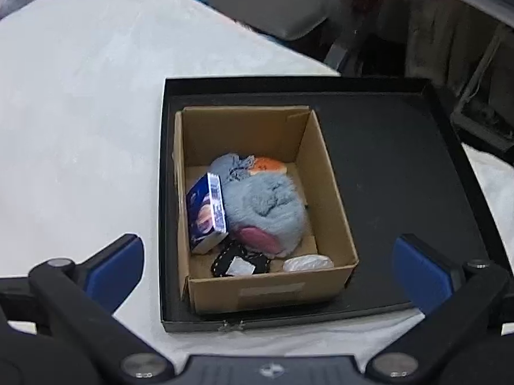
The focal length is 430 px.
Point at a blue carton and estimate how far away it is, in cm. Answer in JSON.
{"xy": [203, 201], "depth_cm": 42.6}
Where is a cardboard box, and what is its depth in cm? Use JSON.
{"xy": [286, 134], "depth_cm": 49.7}
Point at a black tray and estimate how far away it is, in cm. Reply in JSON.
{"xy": [405, 175], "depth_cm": 55.5}
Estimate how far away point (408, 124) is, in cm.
61.9
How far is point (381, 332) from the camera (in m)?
0.404
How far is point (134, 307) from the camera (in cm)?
39.6
